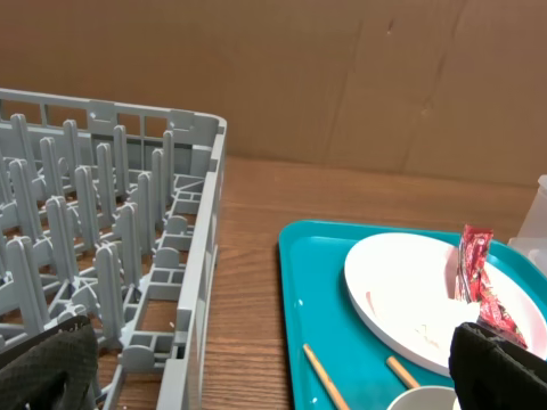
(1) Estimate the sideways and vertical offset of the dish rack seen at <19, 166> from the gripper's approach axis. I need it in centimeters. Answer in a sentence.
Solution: To center the dish rack seen at <19, 166> on the tool axis, the gripper moves 21.5 cm to the left and 3.4 cm down.
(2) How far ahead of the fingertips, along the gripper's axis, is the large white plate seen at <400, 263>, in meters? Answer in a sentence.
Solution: Along the gripper's pointing direction, the large white plate seen at <400, 263> lies ahead of the fingertips by 0.265 m.
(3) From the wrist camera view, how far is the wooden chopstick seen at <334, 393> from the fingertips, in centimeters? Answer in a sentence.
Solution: Measured at the fingertips, my distance to the wooden chopstick seen at <334, 393> is 19.9 cm.
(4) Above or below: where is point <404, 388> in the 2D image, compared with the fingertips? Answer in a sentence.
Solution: In the 2D image, point <404, 388> is below the fingertips.
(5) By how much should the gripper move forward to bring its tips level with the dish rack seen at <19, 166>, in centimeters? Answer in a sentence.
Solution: To be level with the dish rack seen at <19, 166>, the gripper must still advance 22.1 cm.
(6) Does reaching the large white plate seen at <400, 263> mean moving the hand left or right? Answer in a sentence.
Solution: The lateral correction needed for the large white plate seen at <400, 263> is to the right.
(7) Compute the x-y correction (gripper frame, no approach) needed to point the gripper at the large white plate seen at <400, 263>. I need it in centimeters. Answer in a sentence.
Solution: To line the gripper up with the large white plate seen at <400, 263> in its own frame, it should move 13.6 cm to the right and 16.2 cm down.
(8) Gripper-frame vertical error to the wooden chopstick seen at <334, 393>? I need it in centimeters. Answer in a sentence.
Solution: In the end effector's frame, the vertical correction needed to align with the wooden chopstick seen at <334, 393> is 16.3 cm down.
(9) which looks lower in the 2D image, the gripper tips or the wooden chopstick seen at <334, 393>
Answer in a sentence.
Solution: The wooden chopstick seen at <334, 393> is lower in the 2D image.
